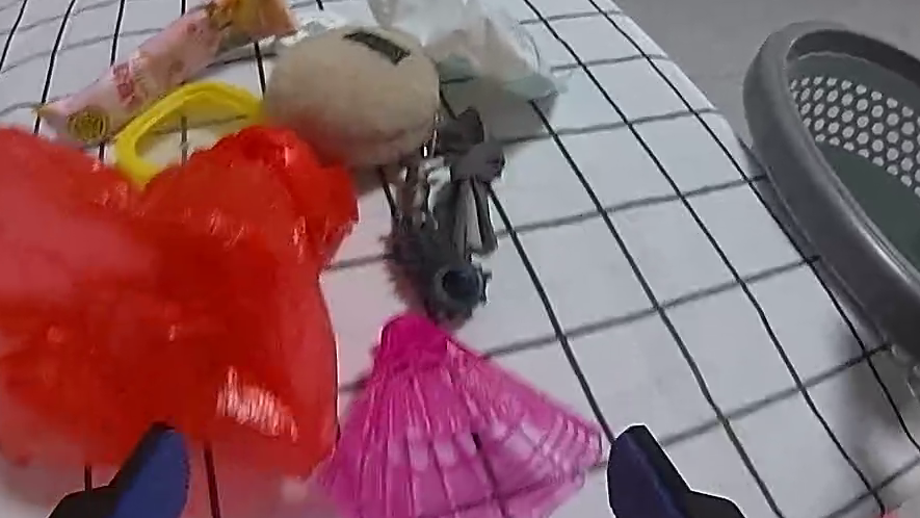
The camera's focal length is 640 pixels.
Query: The beige fuzzy ball — how wide is it in reality?
Result: Approx. 6.5 cm.
Query: Next, the distance between the red plastic bag at (119, 306) and the beige fuzzy ball at (356, 91).
Result: Approx. 12.5 cm.
Query: Work out whether the beige fuzzy ball or the colourful snack packet is the more distant one.
Result: The colourful snack packet.
